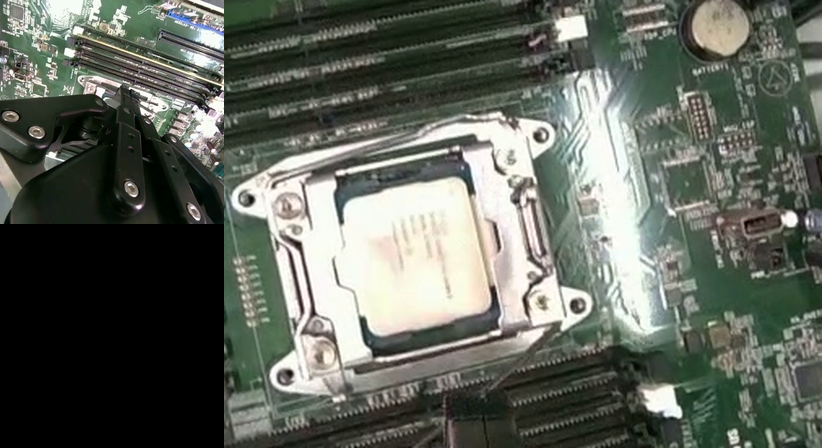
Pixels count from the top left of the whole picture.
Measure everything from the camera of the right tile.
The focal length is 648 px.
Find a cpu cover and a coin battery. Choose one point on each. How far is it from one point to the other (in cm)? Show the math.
Cpu cover: at (518, 241), depth ≈ 20.0 cm
Coin battery: at (713, 23), depth ≈ 21.0 cm
Offset across the image ≈ 9.5 cm
Depth offset = 21.0 - 20.0 = 1.0 cm
Straight-line distance = √(offset across the image² + depth offset²) = √(9.5² + 1.0²) = 9.6 cm
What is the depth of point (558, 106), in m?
0.209
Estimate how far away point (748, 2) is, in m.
0.217
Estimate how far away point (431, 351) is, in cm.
19.5
